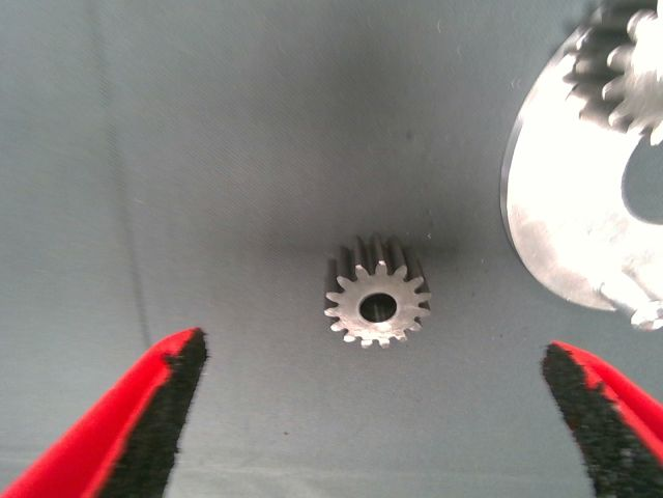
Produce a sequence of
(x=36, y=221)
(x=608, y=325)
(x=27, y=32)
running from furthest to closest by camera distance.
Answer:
(x=608, y=325) > (x=36, y=221) > (x=27, y=32)

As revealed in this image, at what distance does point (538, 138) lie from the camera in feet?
0.47

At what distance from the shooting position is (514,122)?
146 mm

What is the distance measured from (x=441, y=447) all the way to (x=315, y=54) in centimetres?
21.8

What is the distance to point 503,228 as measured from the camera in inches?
6.54

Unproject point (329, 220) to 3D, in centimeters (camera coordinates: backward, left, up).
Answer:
(-16.4, 0.3, 1.3)

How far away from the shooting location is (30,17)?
5.08 inches

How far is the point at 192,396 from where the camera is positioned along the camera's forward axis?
0.09m

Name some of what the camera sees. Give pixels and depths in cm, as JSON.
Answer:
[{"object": "disc", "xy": [565, 198], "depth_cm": 15.3}]

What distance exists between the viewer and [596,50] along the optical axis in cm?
12.3

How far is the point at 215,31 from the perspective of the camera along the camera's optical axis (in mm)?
131

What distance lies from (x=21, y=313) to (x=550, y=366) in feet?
0.71

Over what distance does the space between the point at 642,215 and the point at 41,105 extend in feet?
0.76

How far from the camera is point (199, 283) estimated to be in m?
0.18

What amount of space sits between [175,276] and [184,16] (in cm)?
10.1

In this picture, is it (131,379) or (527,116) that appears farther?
(527,116)

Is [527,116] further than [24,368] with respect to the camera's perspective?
No

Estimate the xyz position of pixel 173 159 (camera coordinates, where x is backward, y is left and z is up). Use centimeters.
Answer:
(-15.1, 6.2, 3.5)
